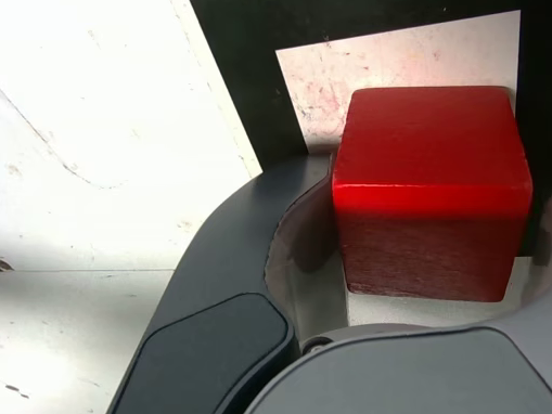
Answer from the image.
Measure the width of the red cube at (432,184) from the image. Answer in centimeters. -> 3.9
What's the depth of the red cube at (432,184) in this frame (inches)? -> 3.4
